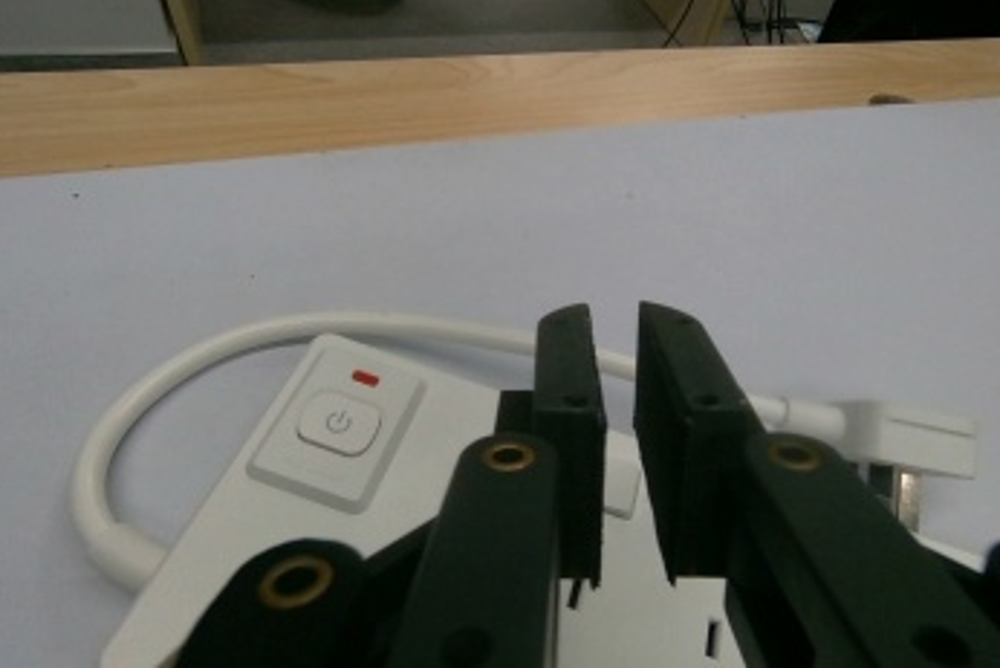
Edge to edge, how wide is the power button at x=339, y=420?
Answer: 1.7 cm.
